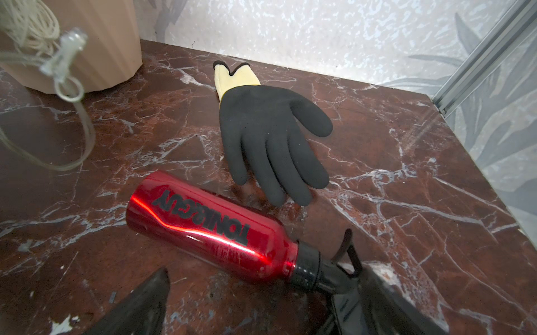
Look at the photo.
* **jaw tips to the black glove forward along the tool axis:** 5.6 in.
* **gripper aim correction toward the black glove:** Left by 0.2 in; up by 1.3 in.
